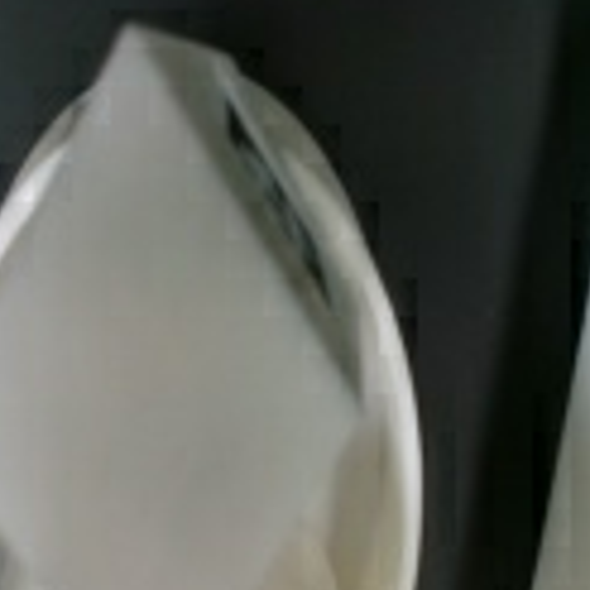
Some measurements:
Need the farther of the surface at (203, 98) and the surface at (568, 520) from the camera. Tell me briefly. The surface at (568, 520) is further.
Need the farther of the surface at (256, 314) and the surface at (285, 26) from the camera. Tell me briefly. The surface at (285, 26) is further.
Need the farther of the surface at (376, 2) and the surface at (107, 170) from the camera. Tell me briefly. The surface at (376, 2) is further.
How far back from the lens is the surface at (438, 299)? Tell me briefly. That's 7.3 in.
